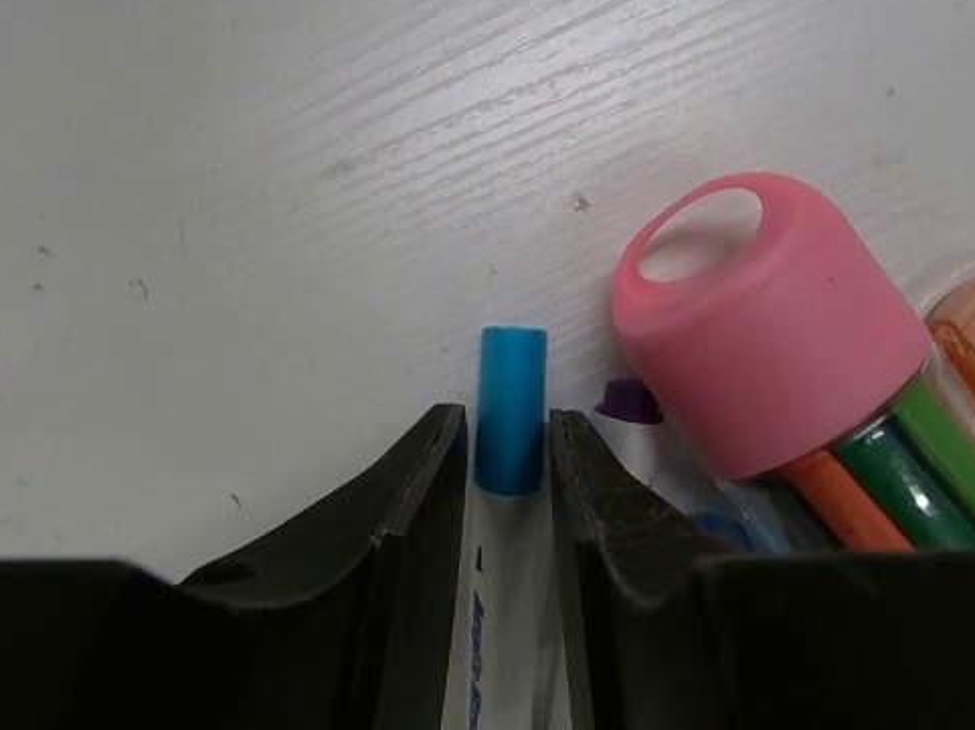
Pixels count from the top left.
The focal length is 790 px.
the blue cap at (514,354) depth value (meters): 0.142
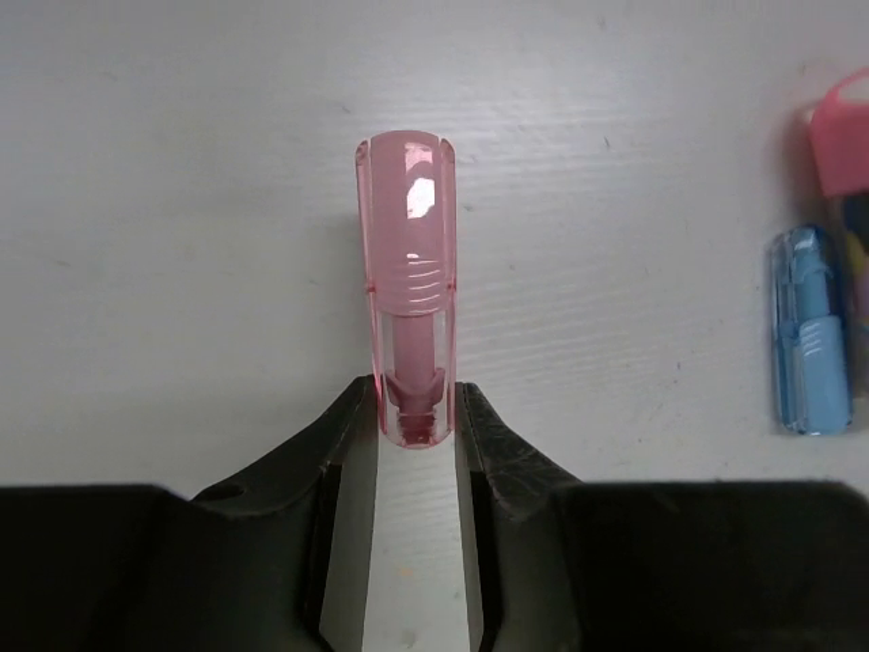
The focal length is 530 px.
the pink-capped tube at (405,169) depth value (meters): 0.137
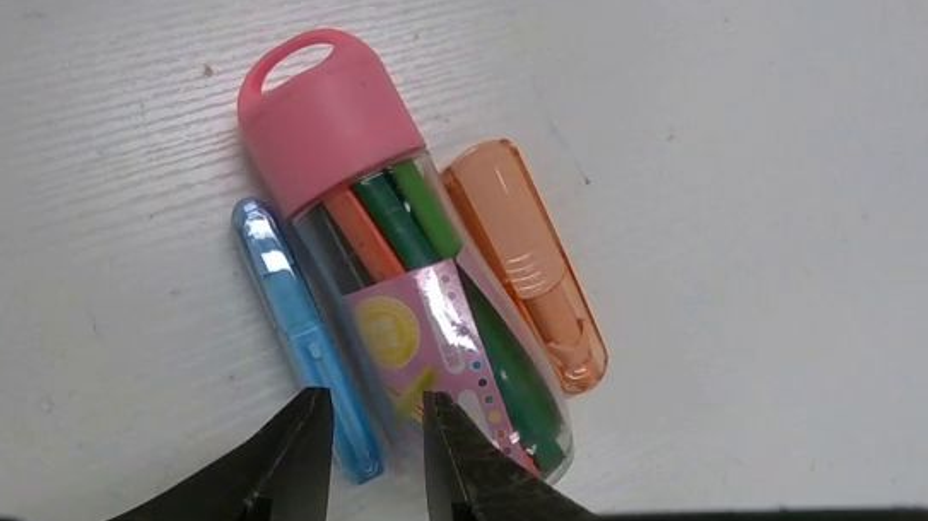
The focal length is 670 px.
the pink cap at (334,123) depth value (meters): 0.163
